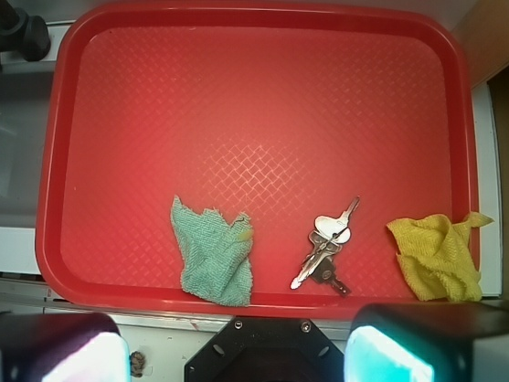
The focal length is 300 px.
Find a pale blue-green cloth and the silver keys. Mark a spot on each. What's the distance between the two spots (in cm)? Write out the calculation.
Pale blue-green cloth: at (213, 250), depth: about 26.7 cm
Silver keys: at (324, 245), depth: about 27.9 cm
Difference in the image plane: about 10.3 cm
Depth difference = 27.9 - 26.7 = 1.2 cm
Straight-line distance = sqrt(difference in the image plane^2 + depth difference^2) = sqrt(10.3^2 + 1.2^2) = 10.4 cm
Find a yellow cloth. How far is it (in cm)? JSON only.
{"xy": [436, 254], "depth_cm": 25.5}
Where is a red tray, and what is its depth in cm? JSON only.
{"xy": [259, 100], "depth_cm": 29.8}
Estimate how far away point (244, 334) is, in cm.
26.8
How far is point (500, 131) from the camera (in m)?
0.290
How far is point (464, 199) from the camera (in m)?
0.275
